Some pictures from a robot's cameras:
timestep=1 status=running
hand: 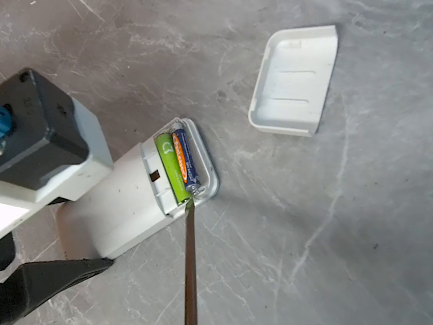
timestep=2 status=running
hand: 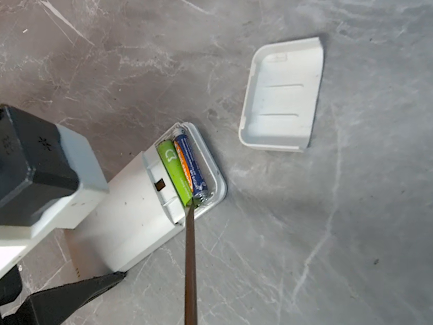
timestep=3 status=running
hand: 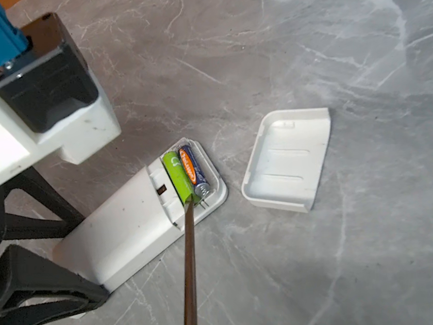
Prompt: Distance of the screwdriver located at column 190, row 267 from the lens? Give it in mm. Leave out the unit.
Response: 137

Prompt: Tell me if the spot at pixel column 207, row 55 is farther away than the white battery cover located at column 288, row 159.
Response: Yes.

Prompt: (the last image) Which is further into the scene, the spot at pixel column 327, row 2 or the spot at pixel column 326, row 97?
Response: spot at pixel column 327, row 2

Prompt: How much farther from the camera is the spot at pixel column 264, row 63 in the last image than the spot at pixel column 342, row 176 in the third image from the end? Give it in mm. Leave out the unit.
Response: 71

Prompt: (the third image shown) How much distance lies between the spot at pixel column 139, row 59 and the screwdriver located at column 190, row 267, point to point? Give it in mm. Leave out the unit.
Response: 241

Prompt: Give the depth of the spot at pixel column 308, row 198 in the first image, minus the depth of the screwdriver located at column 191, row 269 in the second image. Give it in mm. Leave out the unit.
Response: 46

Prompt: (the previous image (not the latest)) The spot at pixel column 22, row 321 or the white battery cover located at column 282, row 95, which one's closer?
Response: spot at pixel column 22, row 321

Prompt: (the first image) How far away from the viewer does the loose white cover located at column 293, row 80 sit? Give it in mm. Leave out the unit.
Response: 205

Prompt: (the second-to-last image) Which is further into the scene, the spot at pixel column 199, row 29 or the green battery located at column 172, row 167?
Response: spot at pixel column 199, row 29

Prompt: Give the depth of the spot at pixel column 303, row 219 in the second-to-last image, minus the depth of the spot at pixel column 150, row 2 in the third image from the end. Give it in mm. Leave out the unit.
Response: -110

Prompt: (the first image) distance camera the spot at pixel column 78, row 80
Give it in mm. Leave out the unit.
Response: 315

